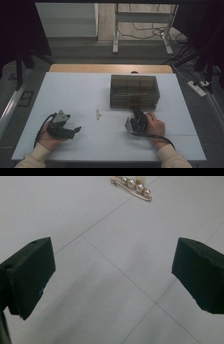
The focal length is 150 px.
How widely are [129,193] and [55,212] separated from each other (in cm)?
8.9

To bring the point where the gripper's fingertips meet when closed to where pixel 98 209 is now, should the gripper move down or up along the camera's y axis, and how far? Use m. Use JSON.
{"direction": "up", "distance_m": 0.052}

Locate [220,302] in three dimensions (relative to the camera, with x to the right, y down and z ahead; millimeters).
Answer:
(47, 19, 69)

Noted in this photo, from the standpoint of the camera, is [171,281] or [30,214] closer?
[171,281]

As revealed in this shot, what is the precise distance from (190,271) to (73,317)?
87mm

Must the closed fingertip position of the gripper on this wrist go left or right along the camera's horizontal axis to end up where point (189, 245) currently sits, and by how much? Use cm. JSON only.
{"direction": "right", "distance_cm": 4.3}

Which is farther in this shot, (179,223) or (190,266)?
(179,223)

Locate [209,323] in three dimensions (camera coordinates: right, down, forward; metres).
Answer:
(0.075, 0.049, 0.121)

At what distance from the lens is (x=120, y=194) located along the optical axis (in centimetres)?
18.0

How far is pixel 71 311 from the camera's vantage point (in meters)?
0.12

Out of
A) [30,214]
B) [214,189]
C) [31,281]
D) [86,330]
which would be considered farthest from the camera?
[214,189]

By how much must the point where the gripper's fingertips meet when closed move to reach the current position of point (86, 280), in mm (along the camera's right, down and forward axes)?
(-20, 22, 21)

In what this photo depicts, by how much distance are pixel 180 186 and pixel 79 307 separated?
18.4cm

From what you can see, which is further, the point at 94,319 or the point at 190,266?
the point at 94,319

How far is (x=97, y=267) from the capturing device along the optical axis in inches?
5.33

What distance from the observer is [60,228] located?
152 mm

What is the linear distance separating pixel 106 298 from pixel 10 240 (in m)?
0.11

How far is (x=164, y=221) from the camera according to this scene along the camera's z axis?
0.541 ft

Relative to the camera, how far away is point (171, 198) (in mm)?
181

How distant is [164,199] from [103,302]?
13.6 centimetres

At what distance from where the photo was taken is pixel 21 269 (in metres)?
0.07

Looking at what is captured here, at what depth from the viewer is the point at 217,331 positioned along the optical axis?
0.12 metres

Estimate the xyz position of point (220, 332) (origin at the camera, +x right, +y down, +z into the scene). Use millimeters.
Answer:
(81, 55, 118)

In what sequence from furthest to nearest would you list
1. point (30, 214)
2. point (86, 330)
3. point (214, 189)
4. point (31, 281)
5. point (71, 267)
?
point (214, 189) > point (30, 214) > point (71, 267) > point (86, 330) > point (31, 281)

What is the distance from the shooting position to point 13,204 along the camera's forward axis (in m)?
0.16

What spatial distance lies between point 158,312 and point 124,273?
4.1cm

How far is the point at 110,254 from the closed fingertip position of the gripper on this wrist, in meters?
0.04
